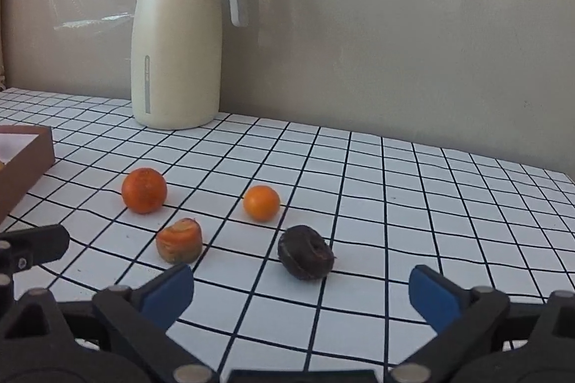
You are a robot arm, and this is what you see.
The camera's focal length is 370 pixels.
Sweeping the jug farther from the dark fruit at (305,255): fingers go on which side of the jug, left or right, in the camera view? right
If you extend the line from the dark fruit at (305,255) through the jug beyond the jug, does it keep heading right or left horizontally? left
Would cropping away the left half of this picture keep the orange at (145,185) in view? no
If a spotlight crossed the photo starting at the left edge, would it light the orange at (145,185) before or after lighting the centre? before
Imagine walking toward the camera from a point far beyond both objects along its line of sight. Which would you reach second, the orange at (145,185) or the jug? the orange
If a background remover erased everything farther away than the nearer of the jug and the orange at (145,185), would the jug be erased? yes
